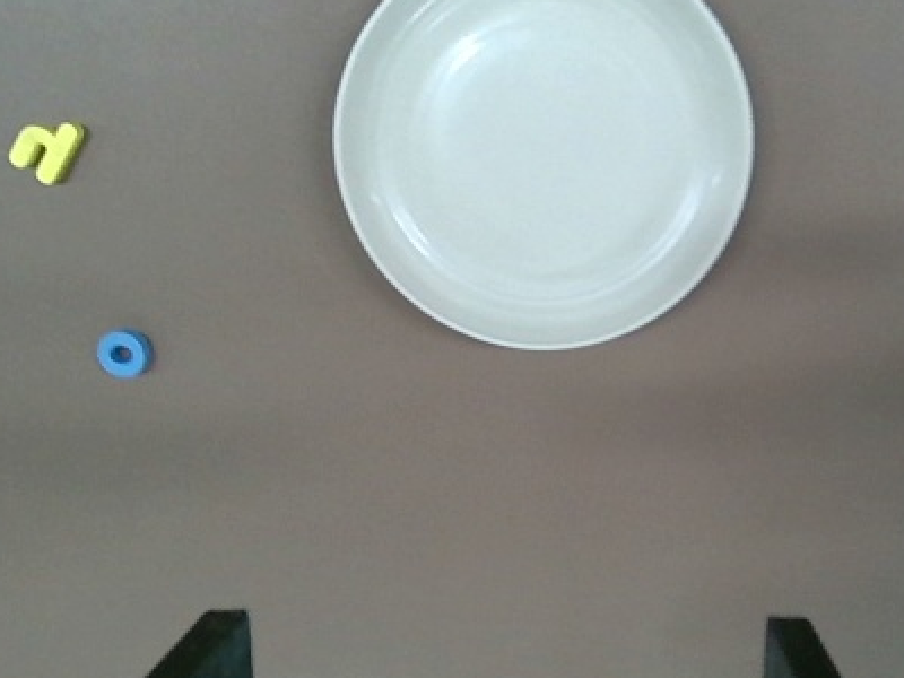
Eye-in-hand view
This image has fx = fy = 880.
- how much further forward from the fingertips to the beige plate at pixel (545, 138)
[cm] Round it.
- 29 cm
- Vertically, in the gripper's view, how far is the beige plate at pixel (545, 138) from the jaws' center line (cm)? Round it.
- up 12 cm
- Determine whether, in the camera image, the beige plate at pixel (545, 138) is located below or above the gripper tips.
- above
